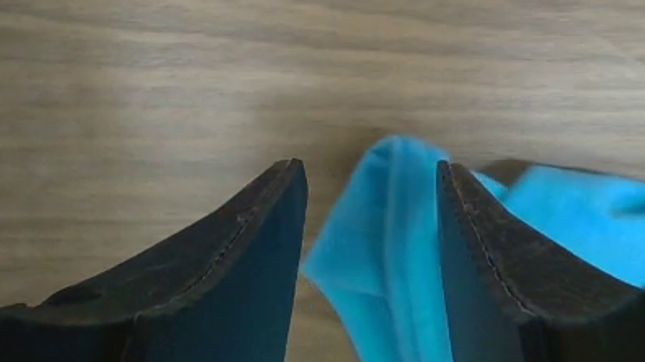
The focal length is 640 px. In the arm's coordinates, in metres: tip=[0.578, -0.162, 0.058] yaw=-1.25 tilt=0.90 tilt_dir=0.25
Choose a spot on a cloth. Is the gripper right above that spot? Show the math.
Cloth: at (374, 260)
Where the gripper would land: (365, 164)
Error right in the image ≈ 0.003 m
Error up in the image ≈ -0.027 m
Image right, in the arm's axes = (cos(yaw), sin(yaw)) = (cos(-1.25), sin(-1.25)) = (0.315, -0.949)
Image up, in the arm's axes = (-sin(yaw), cos(yaw)) = (0.949, 0.315)
Move = error right * image right + error up * image up = 0.003 * (0.315, -0.949) + (-0.027) * (0.949, 0.315) = (-0.025, -0.011) m
Target = tip + move = (0.578, -0.162) + (-0.025, -0.011) = (0.553, -0.173) m
Distance to move = sqrt((-0.025)^2 + (-0.011)^2) = 0.027 m
Lined up (within 0.02 m)? 0.027 >= 0.02, so no
